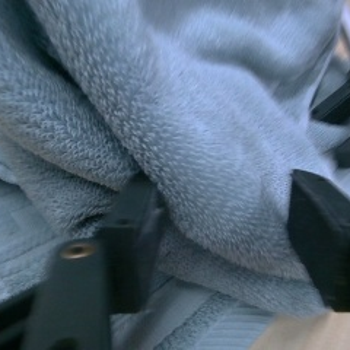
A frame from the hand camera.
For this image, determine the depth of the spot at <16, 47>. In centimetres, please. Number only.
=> 7.9
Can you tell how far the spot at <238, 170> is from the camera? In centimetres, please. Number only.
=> 9.0
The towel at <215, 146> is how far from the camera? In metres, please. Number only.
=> 0.088
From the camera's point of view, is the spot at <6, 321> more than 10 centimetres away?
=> No
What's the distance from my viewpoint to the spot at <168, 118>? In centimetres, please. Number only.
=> 8.3
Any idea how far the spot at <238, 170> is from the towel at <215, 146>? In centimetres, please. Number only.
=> 1.0
